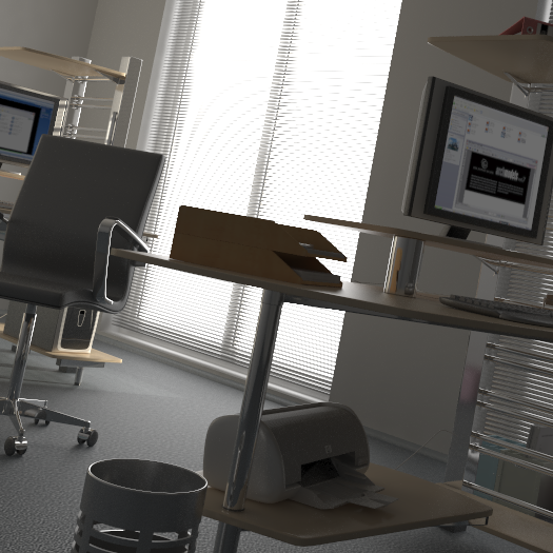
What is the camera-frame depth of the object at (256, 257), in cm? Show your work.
Edge pixels: (172, 247), (338, 276)
Real size parallel to the image plane ~ 36.5 cm
Size in pixels = sqrt((338 - 172)**2 + (276 - 247)**2) = 169 px
Focal length ~ 930 px
Depth = focal length * real size / size in pixels = 930 * 36.5 / 169 = 200.9 cm
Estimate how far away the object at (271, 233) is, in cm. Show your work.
Edge pixels: (175, 226), (344, 254)
Real size parallel to the image plane ~ 37.0 cm
Size in pixels = sqrt((344 - 175)**2 + (254 - 226)**2) = 171 px
Depth = focal length * real size / size in pixels = 930 * 37.0 / 171 = 201.2 cm
